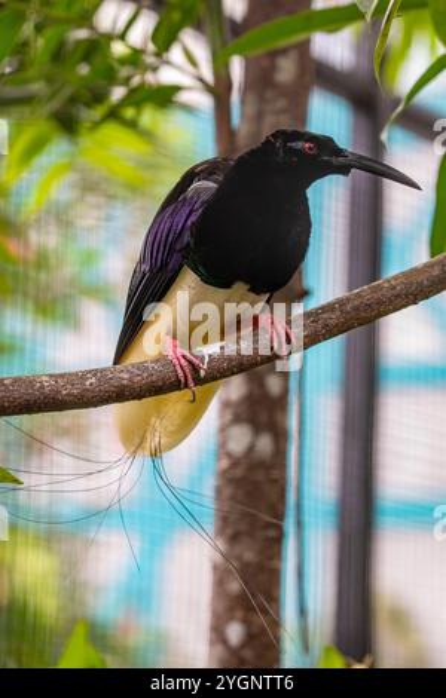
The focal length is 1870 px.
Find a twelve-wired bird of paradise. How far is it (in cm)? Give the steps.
Pixel: (222, 260)
Endpoints: (118, 426), (305, 132)
Span in the image = √((305 - 118)² + (426 - 132)²) = 348 px
Physical span ≈ 24.5 cm
Distance from the camera = focal length · physical span / span in the image = 1870 · 24.5 / 348 = 131.7 cm
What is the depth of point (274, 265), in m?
1.286
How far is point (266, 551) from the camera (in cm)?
178.5
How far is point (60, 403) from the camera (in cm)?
128.3
